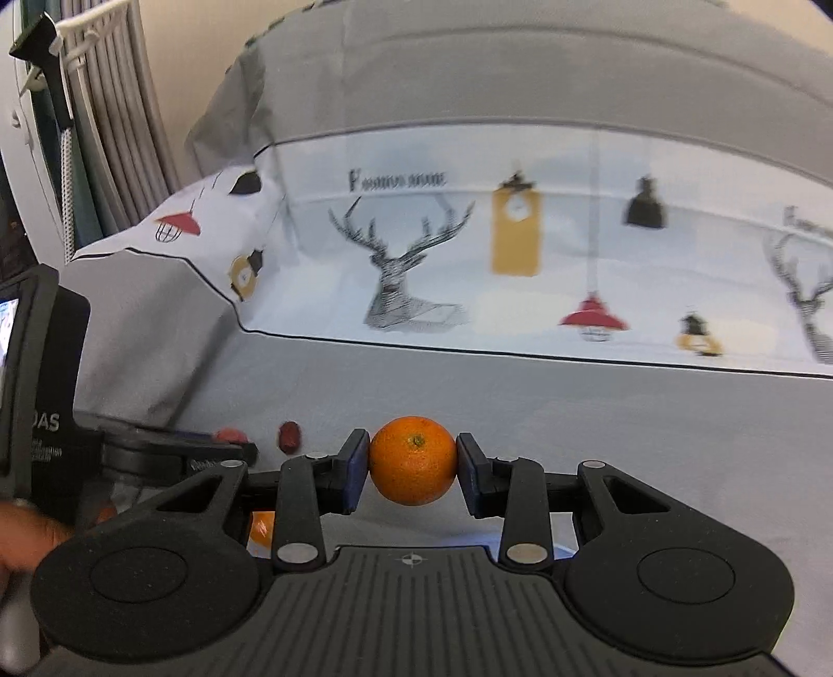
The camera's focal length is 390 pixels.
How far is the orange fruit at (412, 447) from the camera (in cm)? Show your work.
Physical span: about 3.3 cm
Edge pixels: (412, 416), (412, 505)
Span in pixels = 505 - 416 = 89 px
Depth = focal length * physical span / span in pixels = 390 * 3.3 / 89 = 14.5 cm
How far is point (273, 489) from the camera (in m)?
0.087
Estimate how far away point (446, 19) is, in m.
0.362
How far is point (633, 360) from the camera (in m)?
0.375
